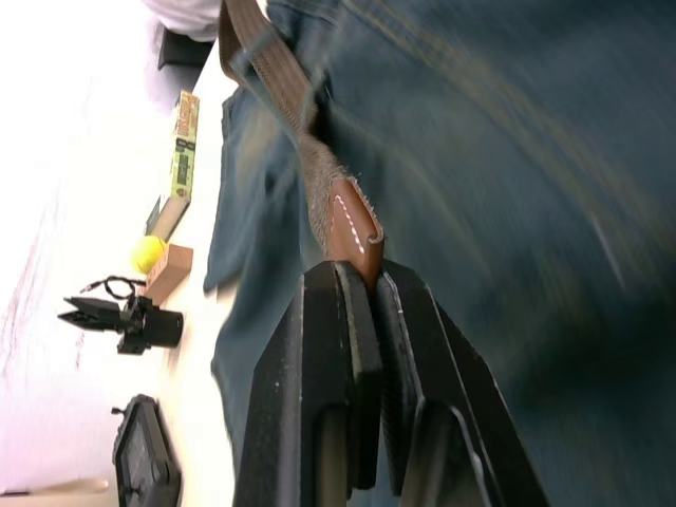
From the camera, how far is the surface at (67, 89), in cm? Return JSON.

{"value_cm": 82.2}

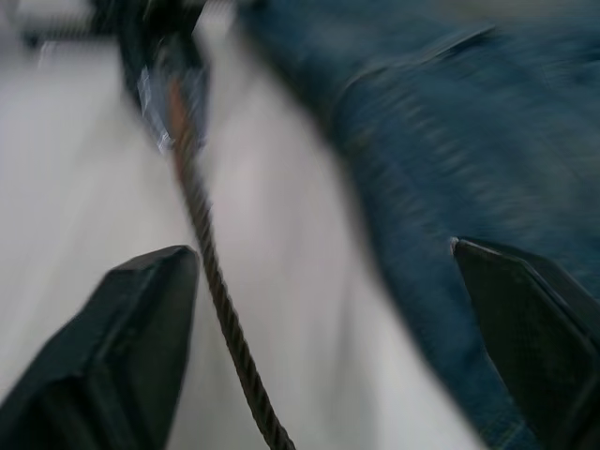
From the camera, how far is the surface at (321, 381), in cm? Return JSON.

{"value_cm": 14.3}

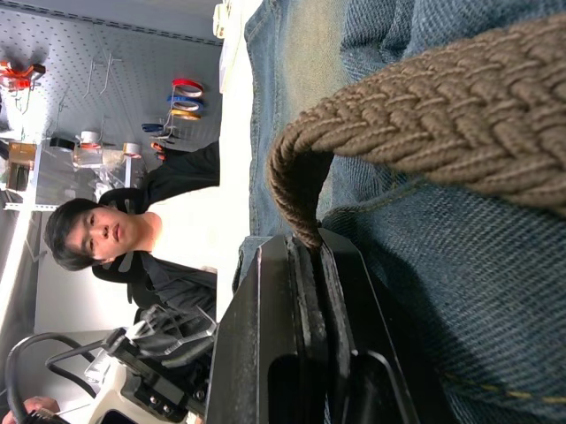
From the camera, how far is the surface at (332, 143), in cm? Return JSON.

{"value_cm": 6.4}

